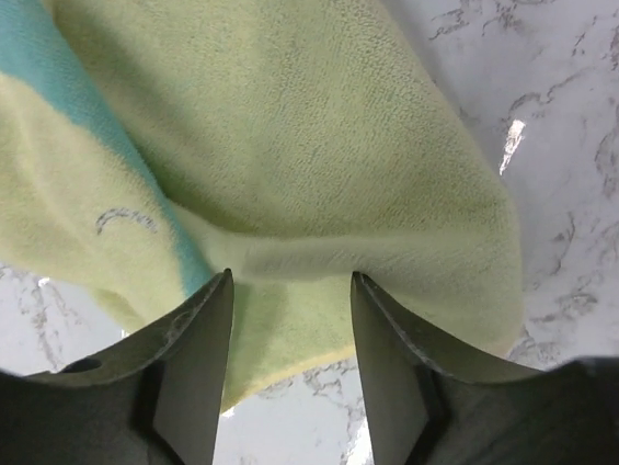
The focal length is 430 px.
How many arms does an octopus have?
Eight
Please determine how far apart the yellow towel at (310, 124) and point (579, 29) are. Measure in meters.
0.088 meters
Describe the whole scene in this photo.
A yellowish-green cloth with a teal band lies loosely folded on a white surface with grey marble-like veins. Two dark gripper fingers reach in from the bottom of the view, close to the cloth.
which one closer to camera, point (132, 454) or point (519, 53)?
point (132, 454)
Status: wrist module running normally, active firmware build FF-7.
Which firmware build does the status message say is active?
FF-7
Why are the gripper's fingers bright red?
They aren't red; the gripper's fingers are black or dark grey.
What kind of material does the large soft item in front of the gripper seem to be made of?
Fuzzy fabric, like terry cloth or microfiber
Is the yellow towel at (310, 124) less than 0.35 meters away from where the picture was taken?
yes
